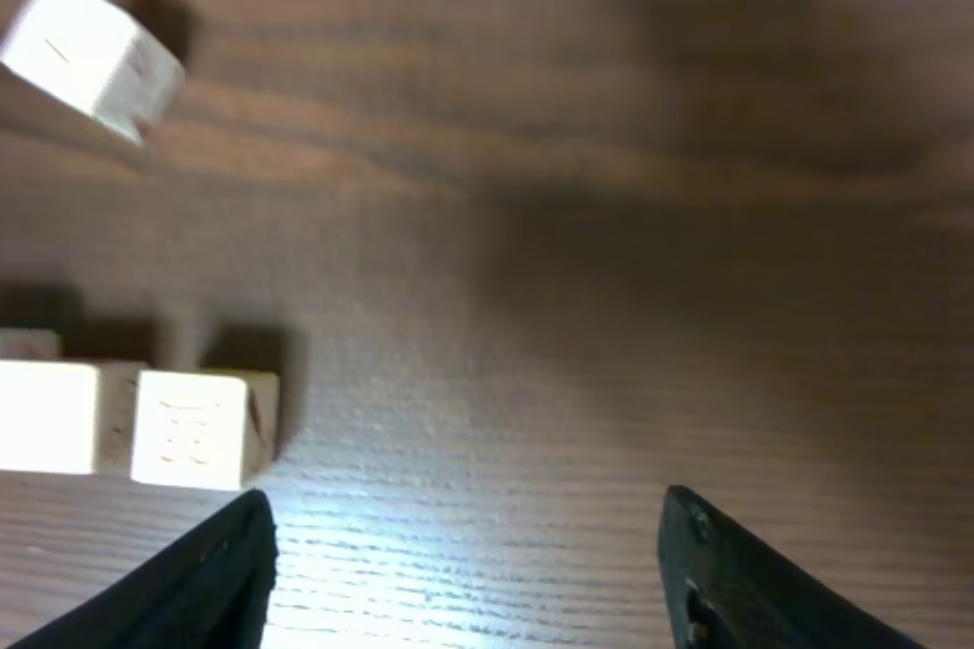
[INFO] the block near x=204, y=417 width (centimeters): 3.7
